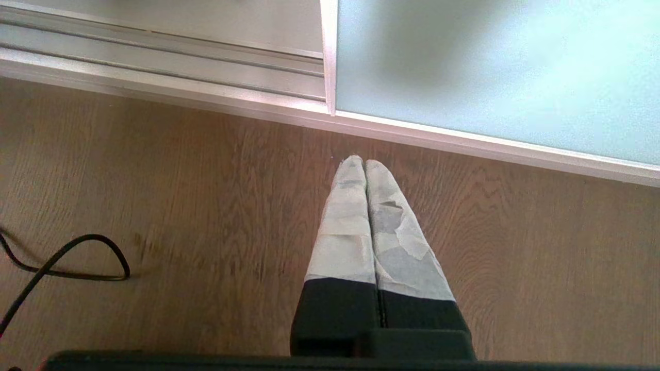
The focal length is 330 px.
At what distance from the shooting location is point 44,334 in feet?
1.837

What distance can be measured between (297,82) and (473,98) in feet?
0.902

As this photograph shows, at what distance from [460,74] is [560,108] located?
151 mm

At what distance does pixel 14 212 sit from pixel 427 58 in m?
0.726

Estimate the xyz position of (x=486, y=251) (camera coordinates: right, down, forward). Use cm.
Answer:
(26.8, 11.0, 57.9)

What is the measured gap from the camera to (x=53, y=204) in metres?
0.580

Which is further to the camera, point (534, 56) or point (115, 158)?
point (115, 158)

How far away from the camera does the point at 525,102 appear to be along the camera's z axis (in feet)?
1.381

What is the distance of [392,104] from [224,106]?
0.295 metres

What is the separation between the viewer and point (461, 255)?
22.76 inches

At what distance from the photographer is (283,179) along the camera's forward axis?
0.588 metres

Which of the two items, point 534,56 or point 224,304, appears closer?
point 534,56

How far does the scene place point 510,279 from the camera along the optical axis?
0.575 m

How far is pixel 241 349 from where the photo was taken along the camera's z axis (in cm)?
55.8

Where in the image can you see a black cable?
[67,257]

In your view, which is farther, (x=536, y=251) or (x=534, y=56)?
(x=536, y=251)

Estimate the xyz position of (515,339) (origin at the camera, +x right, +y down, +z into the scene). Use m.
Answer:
(0.313, 0.260, 0.565)

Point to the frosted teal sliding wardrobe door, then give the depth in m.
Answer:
(490, 67), 0.360 m

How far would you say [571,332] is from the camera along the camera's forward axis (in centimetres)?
56.8
